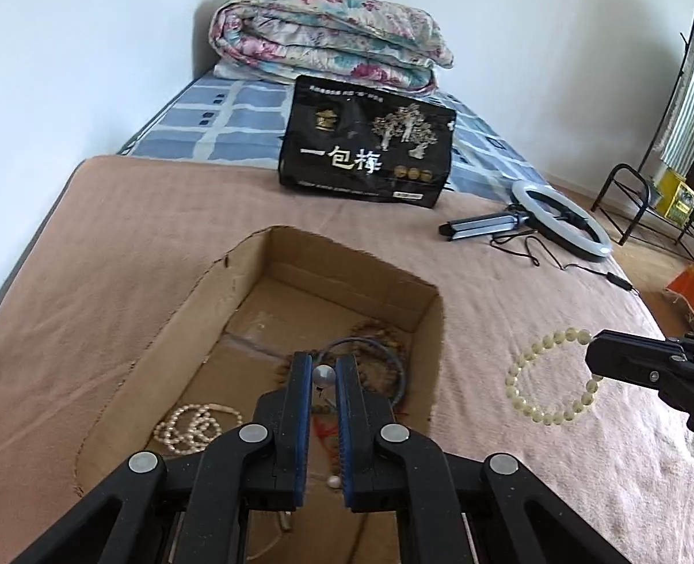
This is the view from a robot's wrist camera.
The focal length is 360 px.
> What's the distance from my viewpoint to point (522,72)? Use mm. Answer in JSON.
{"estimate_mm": 1392}
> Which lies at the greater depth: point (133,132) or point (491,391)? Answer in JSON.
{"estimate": "point (133,132)"}
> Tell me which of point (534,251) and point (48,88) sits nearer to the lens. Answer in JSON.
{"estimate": "point (48,88)"}
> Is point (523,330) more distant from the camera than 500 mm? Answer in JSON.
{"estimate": false}
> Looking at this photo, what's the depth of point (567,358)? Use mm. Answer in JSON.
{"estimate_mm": 356}
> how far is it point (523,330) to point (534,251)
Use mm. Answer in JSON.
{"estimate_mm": 195}
